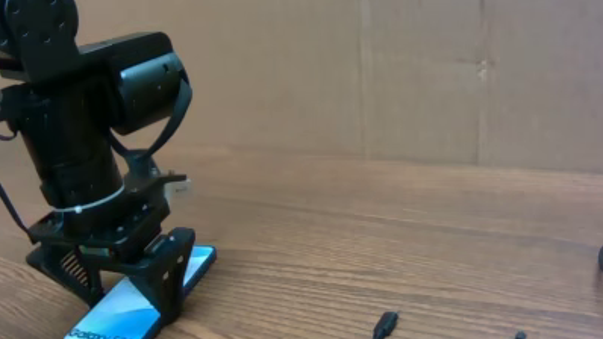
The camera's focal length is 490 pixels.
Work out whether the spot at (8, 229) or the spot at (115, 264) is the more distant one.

spot at (8, 229)

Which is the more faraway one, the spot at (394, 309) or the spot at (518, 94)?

spot at (518, 94)

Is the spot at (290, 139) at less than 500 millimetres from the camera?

no

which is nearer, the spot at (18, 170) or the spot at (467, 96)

spot at (467, 96)

